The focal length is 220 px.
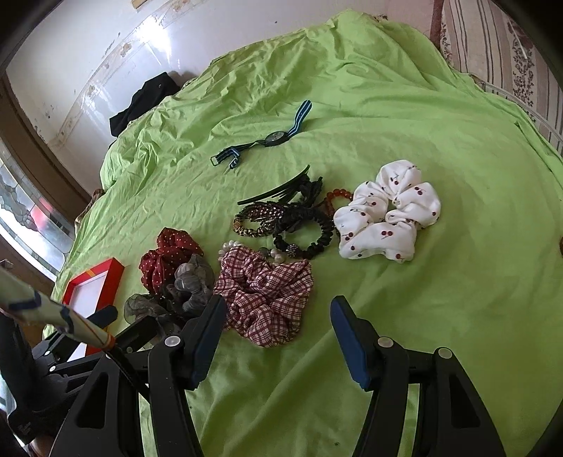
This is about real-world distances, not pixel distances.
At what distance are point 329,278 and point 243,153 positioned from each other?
29.9 centimetres

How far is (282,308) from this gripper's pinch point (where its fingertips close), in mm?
27

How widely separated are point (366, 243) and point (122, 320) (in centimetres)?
32.6

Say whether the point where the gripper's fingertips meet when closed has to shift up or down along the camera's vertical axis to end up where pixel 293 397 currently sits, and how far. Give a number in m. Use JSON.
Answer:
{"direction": "down", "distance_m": 0.067}

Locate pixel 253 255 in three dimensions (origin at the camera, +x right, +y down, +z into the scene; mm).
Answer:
(-20, 10, 178)

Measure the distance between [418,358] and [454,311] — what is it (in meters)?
0.083

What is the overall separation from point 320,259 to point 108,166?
0.827 metres

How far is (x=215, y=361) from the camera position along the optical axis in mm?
165

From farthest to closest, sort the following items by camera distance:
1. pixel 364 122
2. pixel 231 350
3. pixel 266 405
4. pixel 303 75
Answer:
pixel 303 75 > pixel 364 122 > pixel 231 350 > pixel 266 405

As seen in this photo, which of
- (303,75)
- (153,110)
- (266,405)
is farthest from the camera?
(153,110)

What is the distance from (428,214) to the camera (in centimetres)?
13.6

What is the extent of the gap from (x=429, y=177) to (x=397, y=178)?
0.067m

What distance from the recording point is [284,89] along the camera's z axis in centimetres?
36.7

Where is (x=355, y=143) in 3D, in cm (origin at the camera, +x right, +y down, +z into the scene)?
(10.5, -13.4, 25.7)

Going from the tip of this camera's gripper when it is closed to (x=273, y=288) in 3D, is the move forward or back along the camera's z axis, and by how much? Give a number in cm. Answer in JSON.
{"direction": "forward", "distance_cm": 2.9}

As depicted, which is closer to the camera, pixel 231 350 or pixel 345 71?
pixel 231 350

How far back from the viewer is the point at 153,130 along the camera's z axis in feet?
1.549

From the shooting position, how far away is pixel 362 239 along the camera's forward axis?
0.147 metres

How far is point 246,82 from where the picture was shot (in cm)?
38.5

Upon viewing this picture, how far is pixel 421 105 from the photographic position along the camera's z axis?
0.225 meters

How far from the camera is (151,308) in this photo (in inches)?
6.75

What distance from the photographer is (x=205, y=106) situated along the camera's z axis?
41.6 cm

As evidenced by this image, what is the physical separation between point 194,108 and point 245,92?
135mm

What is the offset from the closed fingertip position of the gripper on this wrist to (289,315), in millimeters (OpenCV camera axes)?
(7, 17, 25)

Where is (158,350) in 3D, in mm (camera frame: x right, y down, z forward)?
(-44, 39, 63)

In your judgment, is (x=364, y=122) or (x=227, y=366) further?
(x=364, y=122)

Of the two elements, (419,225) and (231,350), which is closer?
(419,225)
